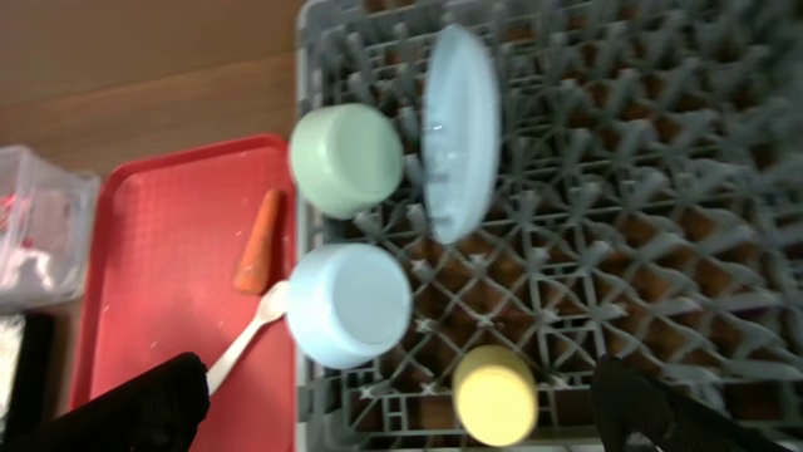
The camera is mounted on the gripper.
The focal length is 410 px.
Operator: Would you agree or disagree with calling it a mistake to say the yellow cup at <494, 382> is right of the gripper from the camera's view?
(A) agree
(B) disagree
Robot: B
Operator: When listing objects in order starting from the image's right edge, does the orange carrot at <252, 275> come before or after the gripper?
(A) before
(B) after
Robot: B
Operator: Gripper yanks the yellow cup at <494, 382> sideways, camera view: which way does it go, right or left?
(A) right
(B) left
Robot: B
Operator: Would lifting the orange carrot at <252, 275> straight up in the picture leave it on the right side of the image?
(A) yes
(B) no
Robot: B
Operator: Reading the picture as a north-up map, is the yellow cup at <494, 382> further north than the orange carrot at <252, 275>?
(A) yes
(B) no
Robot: B
